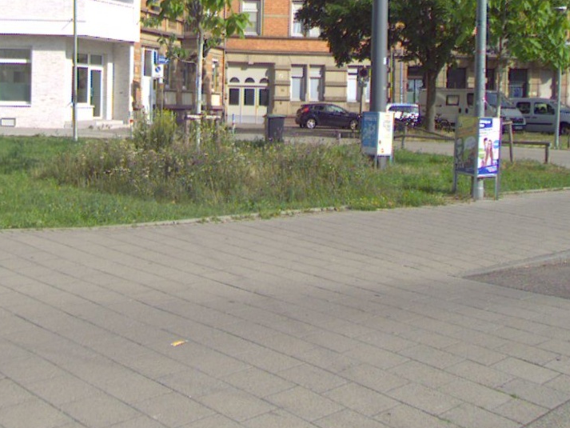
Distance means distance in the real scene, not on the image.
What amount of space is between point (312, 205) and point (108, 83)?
87.1 ft

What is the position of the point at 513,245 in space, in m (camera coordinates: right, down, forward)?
(2.34, 0.28, 9.08)

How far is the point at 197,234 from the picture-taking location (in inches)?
316

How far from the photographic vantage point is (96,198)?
9741 millimetres

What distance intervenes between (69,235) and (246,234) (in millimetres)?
1807

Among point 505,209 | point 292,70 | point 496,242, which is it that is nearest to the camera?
point 496,242

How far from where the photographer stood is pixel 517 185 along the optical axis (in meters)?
15.1

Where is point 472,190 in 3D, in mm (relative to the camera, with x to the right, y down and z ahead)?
(2906, -394, 13488)

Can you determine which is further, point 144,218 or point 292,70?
point 292,70

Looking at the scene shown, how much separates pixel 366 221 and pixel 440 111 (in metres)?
31.4

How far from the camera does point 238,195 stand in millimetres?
10302

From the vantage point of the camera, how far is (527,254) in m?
8.66

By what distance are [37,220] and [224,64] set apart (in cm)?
4054

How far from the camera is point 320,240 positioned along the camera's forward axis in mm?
8307

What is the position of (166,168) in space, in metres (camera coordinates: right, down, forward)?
(-1.73, -0.62, 11.51)

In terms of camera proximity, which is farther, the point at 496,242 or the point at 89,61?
the point at 89,61

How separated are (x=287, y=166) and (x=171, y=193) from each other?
204 cm

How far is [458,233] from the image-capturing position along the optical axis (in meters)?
9.47

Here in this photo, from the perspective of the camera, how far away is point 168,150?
12.1 metres

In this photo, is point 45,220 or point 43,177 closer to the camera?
point 45,220

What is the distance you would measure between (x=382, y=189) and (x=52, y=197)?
4.98 m

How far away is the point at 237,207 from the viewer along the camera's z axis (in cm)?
966

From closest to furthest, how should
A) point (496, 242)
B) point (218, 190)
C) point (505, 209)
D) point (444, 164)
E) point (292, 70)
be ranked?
point (496, 242) → point (218, 190) → point (505, 209) → point (444, 164) → point (292, 70)
